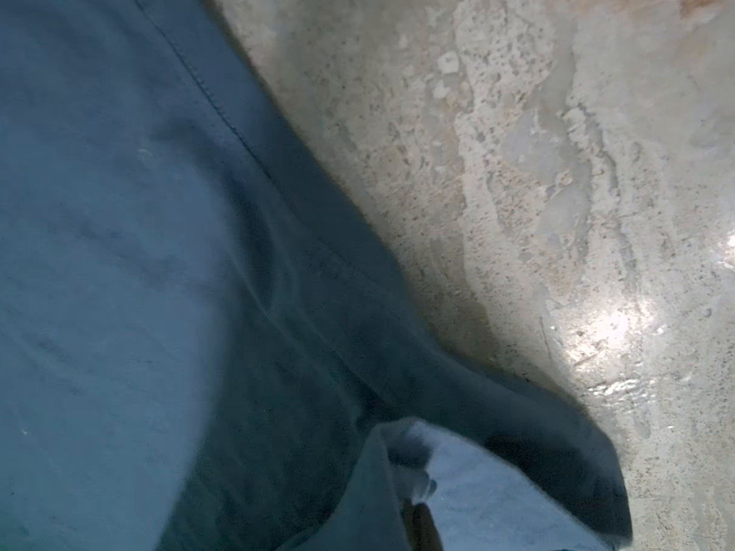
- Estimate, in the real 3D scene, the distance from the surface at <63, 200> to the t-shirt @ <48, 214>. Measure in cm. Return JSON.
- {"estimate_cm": 1.6}
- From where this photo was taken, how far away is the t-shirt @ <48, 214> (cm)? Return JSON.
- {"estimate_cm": 20.3}
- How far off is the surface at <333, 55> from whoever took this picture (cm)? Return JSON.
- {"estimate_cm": 13.5}
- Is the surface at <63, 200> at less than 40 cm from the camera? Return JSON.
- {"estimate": true}
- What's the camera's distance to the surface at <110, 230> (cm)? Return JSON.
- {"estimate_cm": 19.5}
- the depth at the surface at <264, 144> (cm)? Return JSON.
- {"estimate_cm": 15.2}
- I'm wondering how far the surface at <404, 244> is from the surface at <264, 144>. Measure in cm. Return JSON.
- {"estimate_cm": 6.1}
